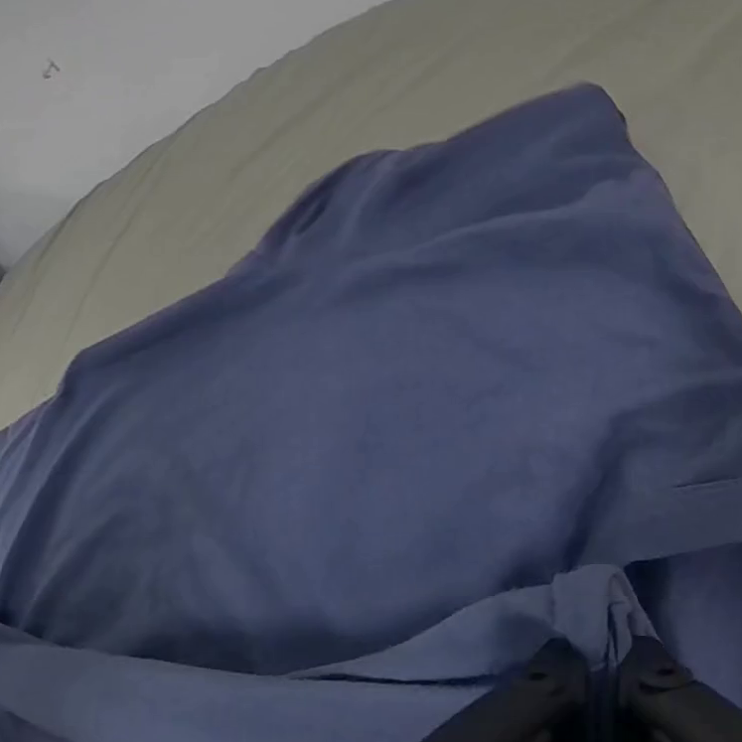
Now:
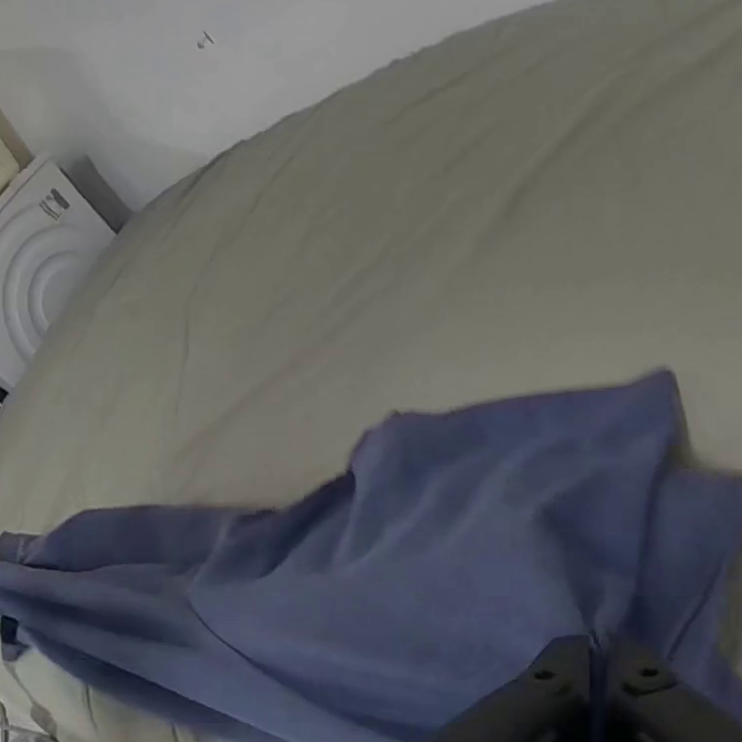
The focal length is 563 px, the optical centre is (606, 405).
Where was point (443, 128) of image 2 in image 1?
[276, 210]
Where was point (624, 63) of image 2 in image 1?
[544, 84]
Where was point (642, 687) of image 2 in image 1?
on the gripper
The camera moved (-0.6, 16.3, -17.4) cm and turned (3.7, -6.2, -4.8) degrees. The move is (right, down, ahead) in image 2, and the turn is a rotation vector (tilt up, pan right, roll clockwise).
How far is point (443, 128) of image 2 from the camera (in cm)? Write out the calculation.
Same point in image 1: (276, 210)
Lens distortion: too large to triangulate
Estimated depth ~ 53.1 cm
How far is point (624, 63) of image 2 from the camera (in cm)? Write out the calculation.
Same point in image 1: (544, 84)
Lens distortion: too large to triangulate
Estimated depth ~ 49.1 cm
